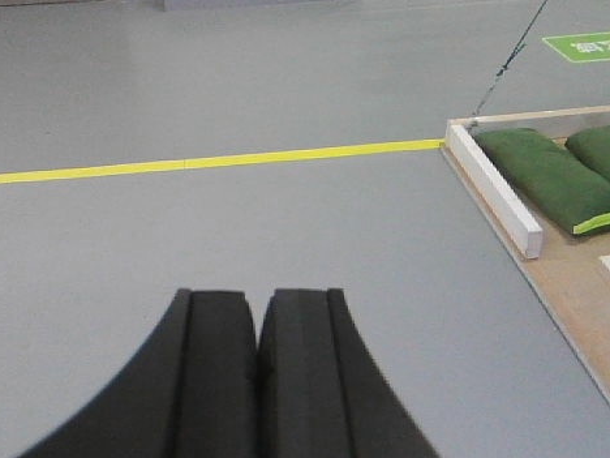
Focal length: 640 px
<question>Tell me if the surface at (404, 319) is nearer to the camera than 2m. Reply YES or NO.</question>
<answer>YES</answer>
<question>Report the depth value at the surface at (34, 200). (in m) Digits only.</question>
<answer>1.71</answer>
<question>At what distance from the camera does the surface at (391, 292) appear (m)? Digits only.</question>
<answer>1.42</answer>
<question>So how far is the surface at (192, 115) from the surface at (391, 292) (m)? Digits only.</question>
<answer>1.01</answer>
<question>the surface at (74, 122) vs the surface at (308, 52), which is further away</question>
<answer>surface at (308, 52)</answer>
